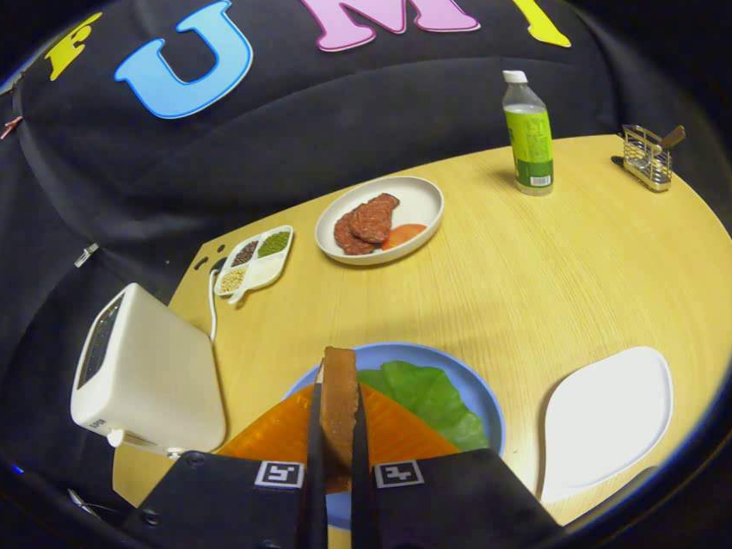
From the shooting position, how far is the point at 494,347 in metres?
0.24

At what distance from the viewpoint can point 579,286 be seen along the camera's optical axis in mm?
235

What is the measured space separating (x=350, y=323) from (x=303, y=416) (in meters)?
0.21

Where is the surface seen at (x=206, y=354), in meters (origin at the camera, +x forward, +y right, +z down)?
(0.306, -0.201, 0.118)

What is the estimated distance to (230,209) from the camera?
2.147 feet

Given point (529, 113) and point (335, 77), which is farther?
point (335, 77)

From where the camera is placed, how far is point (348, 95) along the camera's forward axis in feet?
1.45

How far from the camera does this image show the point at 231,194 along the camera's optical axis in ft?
2.03

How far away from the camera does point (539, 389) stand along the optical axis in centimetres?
19.0

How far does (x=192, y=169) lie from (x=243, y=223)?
22.1 cm

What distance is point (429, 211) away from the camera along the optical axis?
0.40 m

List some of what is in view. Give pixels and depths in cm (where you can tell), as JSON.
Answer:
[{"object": "small wire rack", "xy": [647, 157]}, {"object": "green leaf", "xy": [429, 397], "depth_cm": 19.2}, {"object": "white oval plate", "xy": [420, 203], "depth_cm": 42.0}, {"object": "white cord", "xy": [212, 307]}, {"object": "white toaster", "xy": [150, 379], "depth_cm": 17.9}, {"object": "orange slice", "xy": [399, 433], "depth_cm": 9.4}]

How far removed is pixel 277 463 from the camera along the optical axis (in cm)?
6.4

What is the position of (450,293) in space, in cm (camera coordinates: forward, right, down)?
(29.8, 9.2, 2.3)

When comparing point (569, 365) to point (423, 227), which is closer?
point (569, 365)

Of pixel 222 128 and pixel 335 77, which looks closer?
pixel 335 77

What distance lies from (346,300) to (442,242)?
15.1 centimetres

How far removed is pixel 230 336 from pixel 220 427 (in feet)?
0.54
